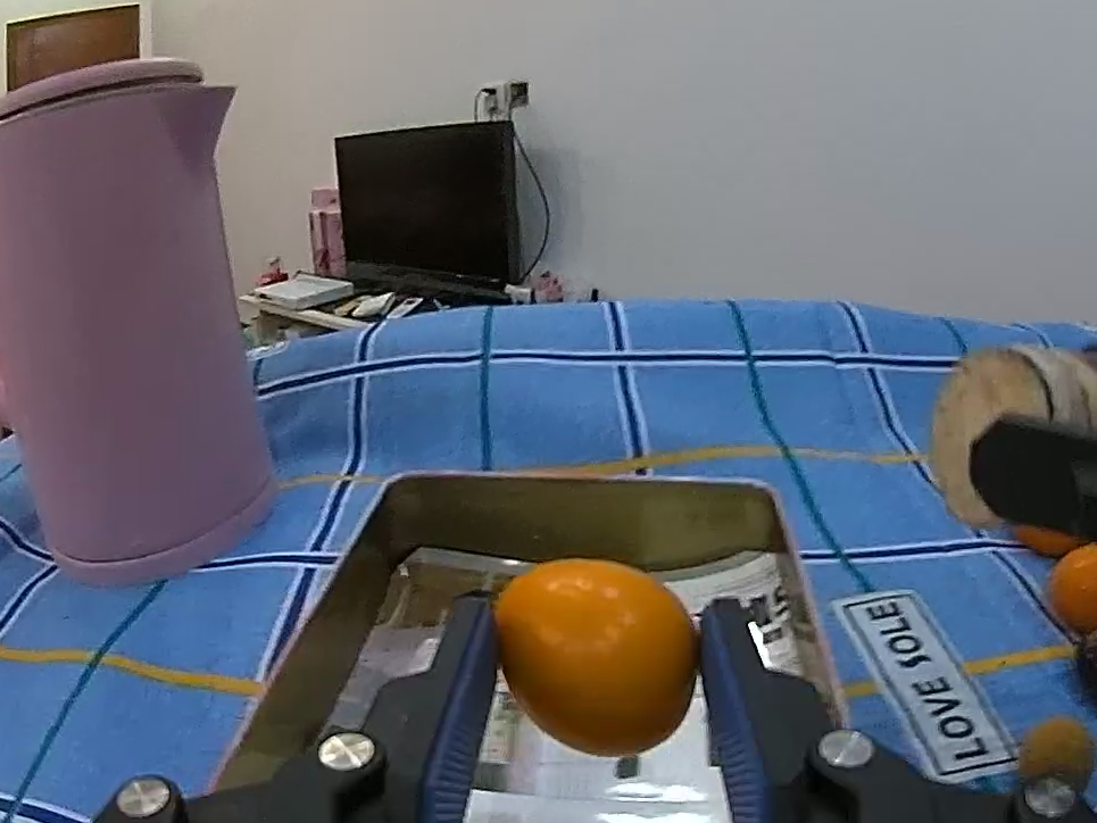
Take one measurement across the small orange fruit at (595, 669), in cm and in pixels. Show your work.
Physical size: about 3.5 cm
Edge pixels: (595, 560), (595, 754)
Apparent size = 754 - 560 = 194 px
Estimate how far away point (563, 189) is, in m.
1.73
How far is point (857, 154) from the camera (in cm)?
126.6
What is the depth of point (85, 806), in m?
0.15
